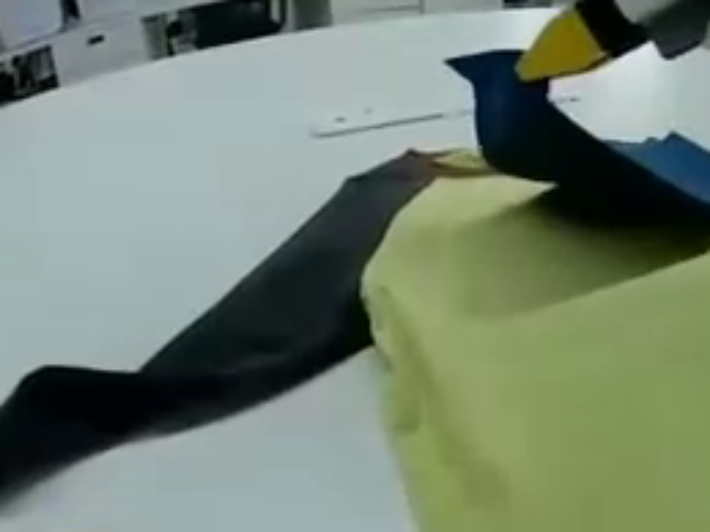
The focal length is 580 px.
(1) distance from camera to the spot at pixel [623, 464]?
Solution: 21 cm, roughly.
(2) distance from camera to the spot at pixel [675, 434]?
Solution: 21 cm, roughly.
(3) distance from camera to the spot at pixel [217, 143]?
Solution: 57 cm, roughly.
